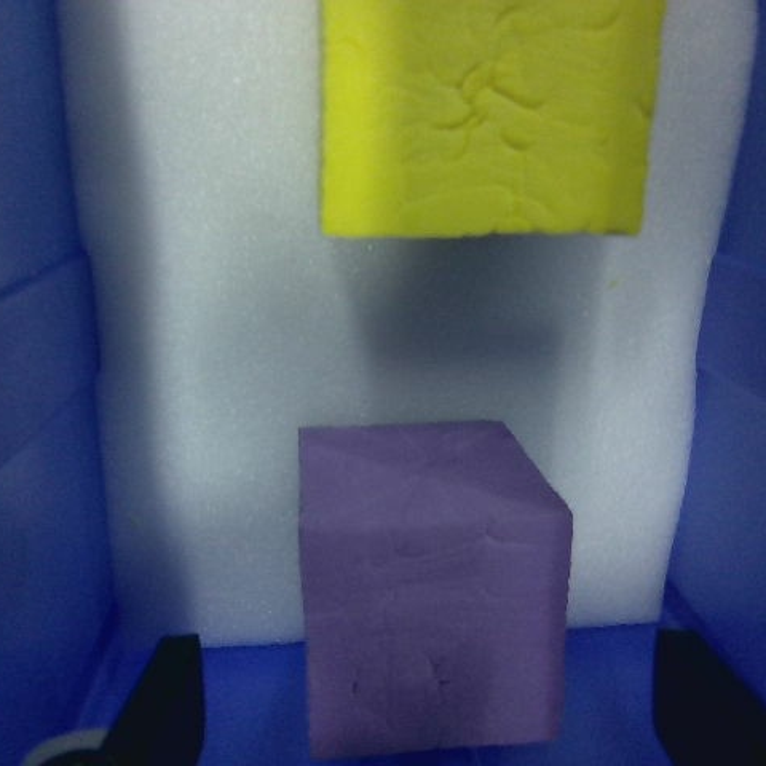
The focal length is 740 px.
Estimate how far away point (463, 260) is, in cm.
19.5
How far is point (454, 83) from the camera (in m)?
0.12
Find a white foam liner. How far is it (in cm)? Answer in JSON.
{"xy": [195, 399], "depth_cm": 20.1}
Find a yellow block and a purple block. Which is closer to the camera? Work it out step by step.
Yellow block: at (487, 114), depth: about 12.6 cm
Purple block: at (428, 600), depth: about 15.8 cm
Comparison: 12.6 < 15.8
Closer: yellow block
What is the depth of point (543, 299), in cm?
19.9
